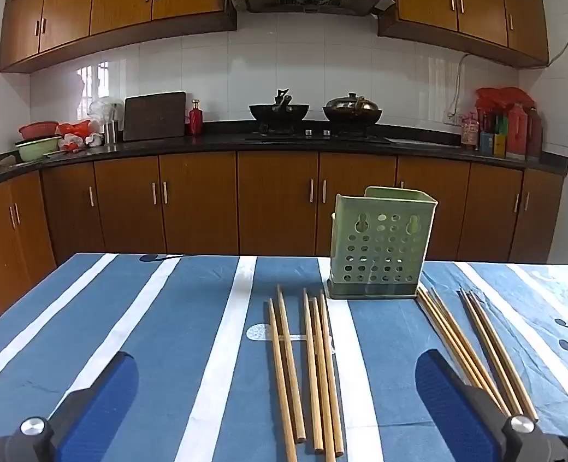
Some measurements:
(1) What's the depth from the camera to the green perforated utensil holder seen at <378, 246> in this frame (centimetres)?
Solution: roughly 42.7 centimetres
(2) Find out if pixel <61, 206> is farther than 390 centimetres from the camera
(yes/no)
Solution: no
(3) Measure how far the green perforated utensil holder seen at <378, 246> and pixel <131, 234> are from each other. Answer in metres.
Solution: roughly 1.538 metres
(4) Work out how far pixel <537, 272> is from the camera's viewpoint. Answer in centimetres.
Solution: roughly 54.9 centimetres
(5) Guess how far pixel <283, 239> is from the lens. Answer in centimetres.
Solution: roughly 166.9 centimetres
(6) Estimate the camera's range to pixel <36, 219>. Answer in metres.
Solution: roughly 1.522 metres
